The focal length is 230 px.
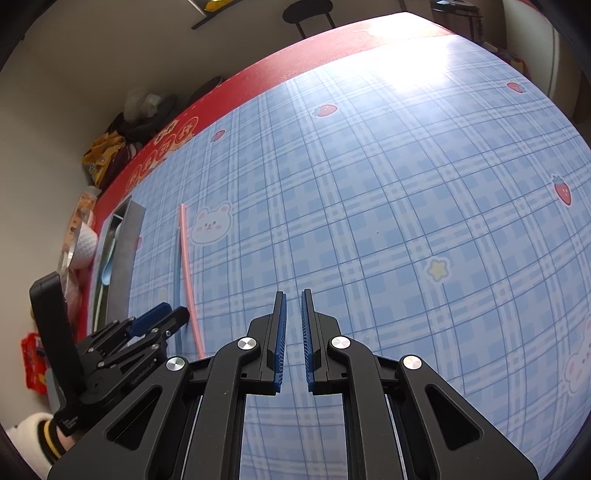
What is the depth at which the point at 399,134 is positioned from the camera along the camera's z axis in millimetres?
175

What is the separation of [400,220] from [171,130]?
562 millimetres

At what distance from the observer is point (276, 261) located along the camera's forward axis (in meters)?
0.187

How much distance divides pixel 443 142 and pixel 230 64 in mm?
1201

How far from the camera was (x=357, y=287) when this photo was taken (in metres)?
0.150

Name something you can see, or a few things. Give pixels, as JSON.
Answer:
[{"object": "cuffed sleeve", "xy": [41, 436]}]

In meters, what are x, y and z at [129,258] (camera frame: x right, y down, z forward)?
(-0.264, 0.021, 0.305)

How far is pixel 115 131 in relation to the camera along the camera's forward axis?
2.539 feet

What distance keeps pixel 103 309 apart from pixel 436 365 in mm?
465

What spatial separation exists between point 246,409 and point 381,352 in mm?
118

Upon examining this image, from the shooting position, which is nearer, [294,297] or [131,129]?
[294,297]

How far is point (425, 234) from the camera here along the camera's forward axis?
139 millimetres

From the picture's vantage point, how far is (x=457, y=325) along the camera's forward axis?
0.109m

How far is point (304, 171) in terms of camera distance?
20.8 cm

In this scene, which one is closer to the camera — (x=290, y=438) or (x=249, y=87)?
(x=290, y=438)

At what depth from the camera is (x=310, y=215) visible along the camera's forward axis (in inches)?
7.40

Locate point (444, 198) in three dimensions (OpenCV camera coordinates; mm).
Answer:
(114, -35, 140)

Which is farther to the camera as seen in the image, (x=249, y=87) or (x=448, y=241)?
(x=249, y=87)
